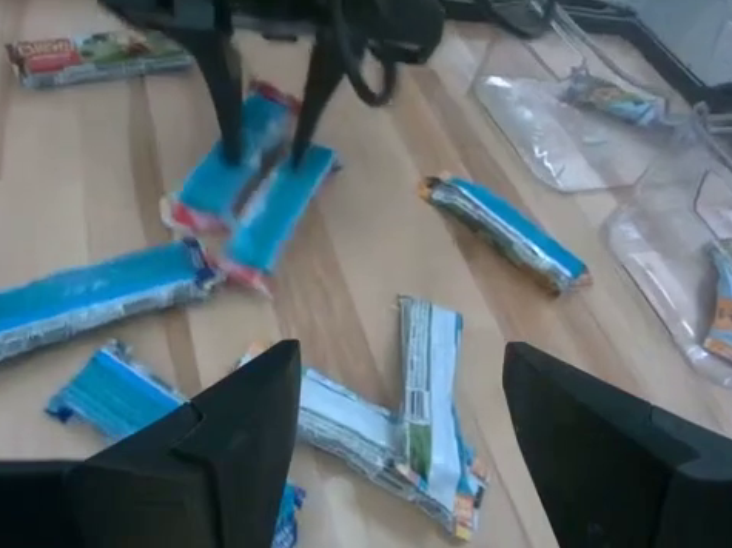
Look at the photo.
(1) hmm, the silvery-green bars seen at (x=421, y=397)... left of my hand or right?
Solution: right
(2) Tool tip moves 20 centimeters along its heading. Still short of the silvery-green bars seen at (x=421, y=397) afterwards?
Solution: no
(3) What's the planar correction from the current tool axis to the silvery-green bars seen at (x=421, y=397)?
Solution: right by 1.9 centimeters, down by 8.1 centimeters
